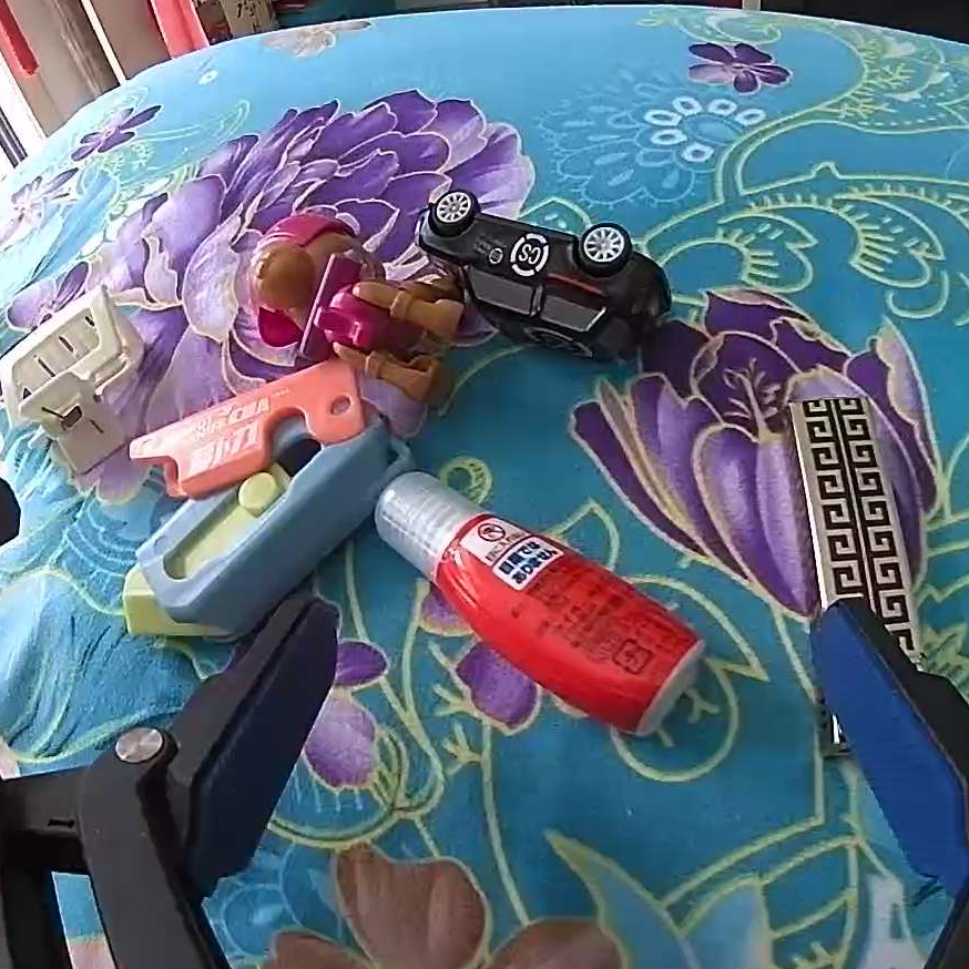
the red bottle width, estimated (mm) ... 23
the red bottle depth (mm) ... 118
